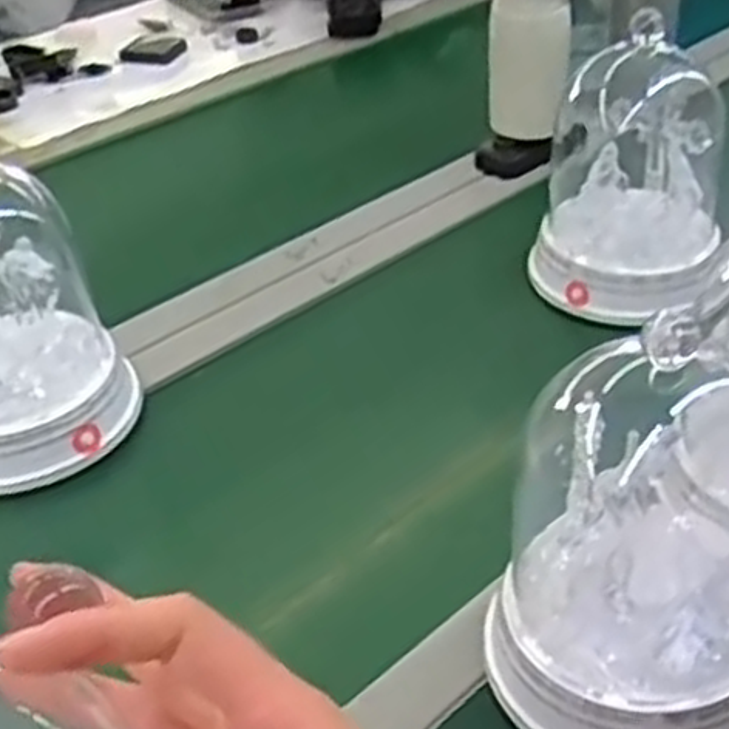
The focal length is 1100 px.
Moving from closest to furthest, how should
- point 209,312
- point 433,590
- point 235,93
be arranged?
point 433,590 → point 209,312 → point 235,93

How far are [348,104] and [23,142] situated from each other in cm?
36.5

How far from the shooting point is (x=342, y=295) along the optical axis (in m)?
0.88

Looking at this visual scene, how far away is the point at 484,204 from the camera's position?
0.89 meters

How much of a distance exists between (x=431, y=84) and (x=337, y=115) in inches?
4.48

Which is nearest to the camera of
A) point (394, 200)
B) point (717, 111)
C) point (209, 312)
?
point (717, 111)

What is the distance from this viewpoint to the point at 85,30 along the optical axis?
4.415ft

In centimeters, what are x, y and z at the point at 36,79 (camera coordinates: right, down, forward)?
(-34.6, -30.2, 122.8)

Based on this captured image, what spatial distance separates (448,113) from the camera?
4.187 feet

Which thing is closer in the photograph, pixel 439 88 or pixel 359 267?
pixel 359 267

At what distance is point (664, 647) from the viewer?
502mm

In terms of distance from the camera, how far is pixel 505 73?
978 millimetres

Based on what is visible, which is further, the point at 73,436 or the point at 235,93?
the point at 235,93

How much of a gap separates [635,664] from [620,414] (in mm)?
118

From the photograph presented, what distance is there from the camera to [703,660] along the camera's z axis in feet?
1.63

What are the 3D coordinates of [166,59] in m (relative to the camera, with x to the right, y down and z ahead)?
(-0.217, -0.337, 1.266)

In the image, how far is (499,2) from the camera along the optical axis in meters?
0.94

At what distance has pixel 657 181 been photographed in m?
0.83

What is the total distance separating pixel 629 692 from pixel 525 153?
2.010 ft

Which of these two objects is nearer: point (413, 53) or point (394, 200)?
point (394, 200)

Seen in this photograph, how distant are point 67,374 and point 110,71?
0.62m

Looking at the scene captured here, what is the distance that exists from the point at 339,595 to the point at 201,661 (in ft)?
1.40

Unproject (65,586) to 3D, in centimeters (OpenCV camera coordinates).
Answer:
(-7.9, 5.9, 29.8)
